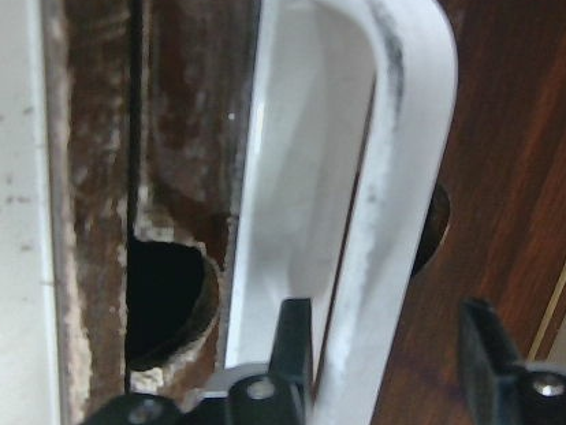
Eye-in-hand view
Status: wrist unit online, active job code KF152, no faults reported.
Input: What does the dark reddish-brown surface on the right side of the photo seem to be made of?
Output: Wood, or a wood-look finish
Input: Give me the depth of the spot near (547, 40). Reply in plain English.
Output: Close to 0.171 m.
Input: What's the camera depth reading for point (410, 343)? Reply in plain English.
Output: Close to 0.217 m.
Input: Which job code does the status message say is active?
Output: KF152
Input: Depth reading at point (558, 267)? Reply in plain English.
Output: Roughly 0.246 m from the viewpoint.
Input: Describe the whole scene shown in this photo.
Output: A close, slightly blurry view shows a long white bar or handle with a rounded end, set against dark reddish-brown surfaces. To its left are worn brown edges with chipped patches and a dark round hole, with a pale panel at the far left. Black gripper fingers with metal screws reach in from the bottom.
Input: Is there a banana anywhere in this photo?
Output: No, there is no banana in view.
